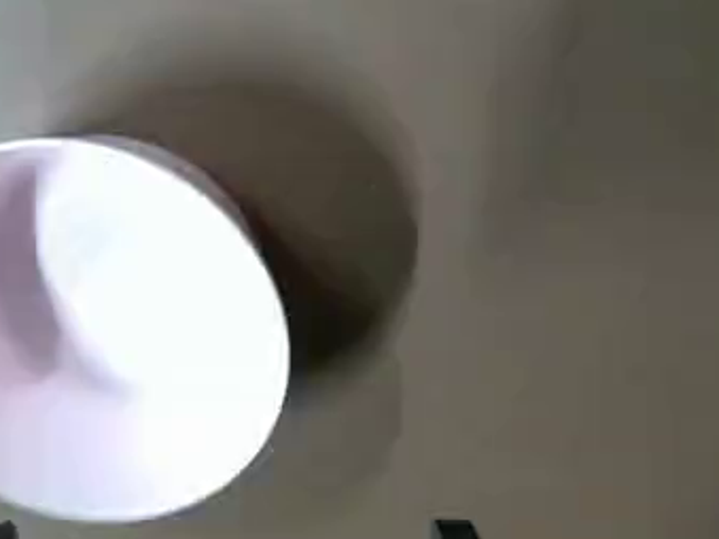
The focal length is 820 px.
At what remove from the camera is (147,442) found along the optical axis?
26.4cm

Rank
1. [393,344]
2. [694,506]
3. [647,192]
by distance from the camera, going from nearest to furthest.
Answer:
[647,192] → [393,344] → [694,506]

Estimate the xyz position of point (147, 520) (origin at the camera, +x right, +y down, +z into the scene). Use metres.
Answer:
(-0.081, 0.095, 0.306)

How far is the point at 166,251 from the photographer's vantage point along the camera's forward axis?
258 mm

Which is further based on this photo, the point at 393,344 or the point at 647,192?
the point at 393,344

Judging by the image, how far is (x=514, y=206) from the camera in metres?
0.254

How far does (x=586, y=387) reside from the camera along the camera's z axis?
0.918 feet

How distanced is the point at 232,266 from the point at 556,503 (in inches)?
5.66

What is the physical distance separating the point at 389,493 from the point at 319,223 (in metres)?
0.106

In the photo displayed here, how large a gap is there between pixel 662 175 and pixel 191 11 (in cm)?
14.5

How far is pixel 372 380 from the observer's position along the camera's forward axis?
11.01 inches

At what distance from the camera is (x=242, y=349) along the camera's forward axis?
0.264 m

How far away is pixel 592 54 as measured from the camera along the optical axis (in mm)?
235

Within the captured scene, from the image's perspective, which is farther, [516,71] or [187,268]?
[187,268]

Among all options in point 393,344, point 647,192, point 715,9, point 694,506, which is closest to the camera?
point 715,9

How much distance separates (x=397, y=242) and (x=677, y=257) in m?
0.085

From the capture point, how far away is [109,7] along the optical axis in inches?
9.02

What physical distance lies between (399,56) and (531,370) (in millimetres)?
112

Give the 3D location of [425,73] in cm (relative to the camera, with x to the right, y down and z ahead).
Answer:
(1.8, -5.6, 23.8)

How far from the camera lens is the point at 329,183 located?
25.1cm

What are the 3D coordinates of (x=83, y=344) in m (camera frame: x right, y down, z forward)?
(-0.094, 0.026, 0.274)

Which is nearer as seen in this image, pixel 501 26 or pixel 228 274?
pixel 501 26

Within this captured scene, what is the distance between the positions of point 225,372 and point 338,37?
112 mm
